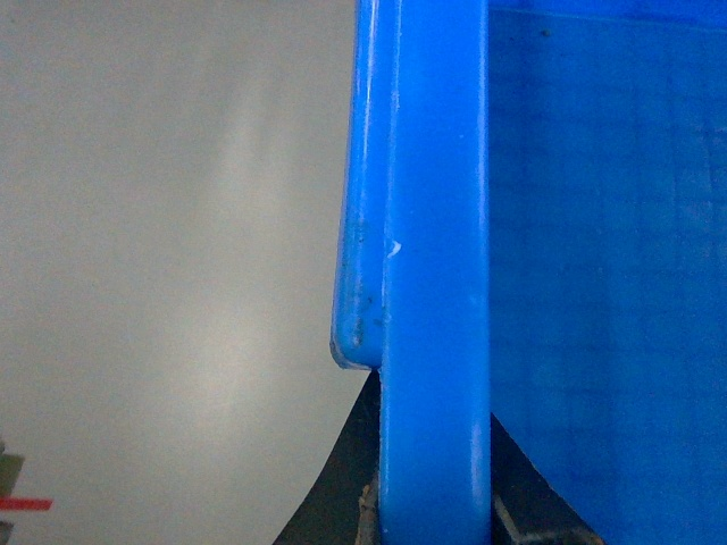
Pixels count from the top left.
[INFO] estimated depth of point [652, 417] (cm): 21.9
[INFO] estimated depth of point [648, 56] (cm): 26.0
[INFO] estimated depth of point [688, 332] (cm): 24.2
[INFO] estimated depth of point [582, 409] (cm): 21.8
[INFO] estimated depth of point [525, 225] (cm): 24.5
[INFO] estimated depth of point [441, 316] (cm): 6.6
